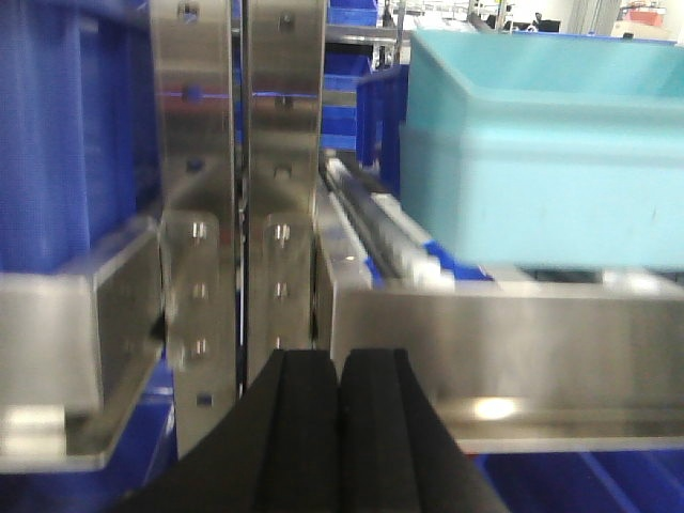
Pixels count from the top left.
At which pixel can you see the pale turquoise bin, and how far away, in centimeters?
x=545, y=150, 38.5 cm
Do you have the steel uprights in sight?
yes
